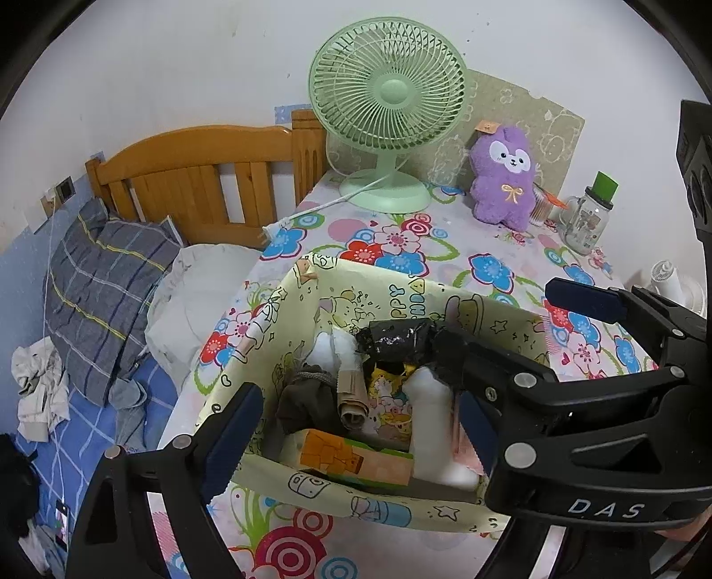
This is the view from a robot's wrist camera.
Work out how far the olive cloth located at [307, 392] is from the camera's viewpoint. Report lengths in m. ~0.174 meters
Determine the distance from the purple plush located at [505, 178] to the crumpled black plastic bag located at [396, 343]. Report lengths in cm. ~42.3 centimeters
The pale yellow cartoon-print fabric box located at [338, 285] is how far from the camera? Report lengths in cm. ~21.3 centimeters
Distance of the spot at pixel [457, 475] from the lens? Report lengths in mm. ~157 millimeters
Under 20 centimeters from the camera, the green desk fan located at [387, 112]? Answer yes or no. No
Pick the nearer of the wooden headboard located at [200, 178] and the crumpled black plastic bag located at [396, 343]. The crumpled black plastic bag
